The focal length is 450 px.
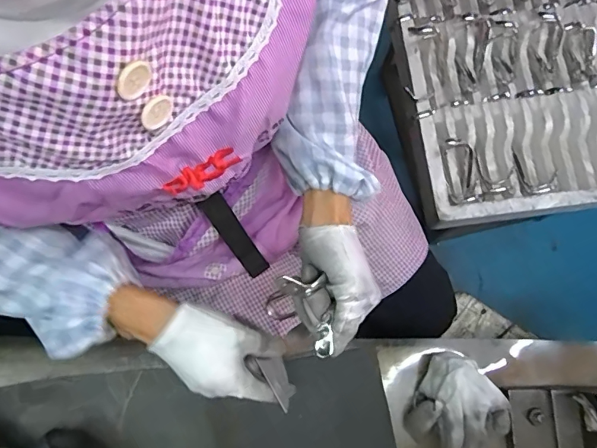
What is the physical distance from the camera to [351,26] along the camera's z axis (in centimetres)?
38.5

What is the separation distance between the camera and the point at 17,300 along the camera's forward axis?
36.4 cm

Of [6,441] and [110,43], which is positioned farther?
[6,441]

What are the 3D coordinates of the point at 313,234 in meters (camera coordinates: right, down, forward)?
(0.014, 0.009, 0.395)

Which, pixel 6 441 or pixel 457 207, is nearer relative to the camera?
pixel 6 441

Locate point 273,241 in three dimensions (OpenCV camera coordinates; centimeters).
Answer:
(-2.8, 1.9, 51.4)

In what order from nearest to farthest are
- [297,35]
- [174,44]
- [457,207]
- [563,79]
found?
[174,44] < [297,35] < [457,207] < [563,79]

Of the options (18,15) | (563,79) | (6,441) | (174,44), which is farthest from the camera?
(563,79)

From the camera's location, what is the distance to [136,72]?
0.680 feet

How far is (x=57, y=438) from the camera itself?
432 millimetres

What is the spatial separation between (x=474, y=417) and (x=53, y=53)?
0.43m

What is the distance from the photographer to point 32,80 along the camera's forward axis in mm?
191

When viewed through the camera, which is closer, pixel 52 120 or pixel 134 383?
pixel 52 120

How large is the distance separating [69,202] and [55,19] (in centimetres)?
11.6

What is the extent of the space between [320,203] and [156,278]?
0.21 metres

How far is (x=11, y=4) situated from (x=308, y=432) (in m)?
0.43

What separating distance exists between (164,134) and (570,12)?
884 mm

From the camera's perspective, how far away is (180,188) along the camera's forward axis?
31.1 cm

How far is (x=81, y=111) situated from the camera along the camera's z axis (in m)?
0.21

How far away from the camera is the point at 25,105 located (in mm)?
203

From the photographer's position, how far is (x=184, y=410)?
48.2cm

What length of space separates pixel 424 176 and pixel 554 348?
1.234 feet

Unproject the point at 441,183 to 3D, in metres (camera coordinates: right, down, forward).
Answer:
(0.247, -0.070, 0.766)
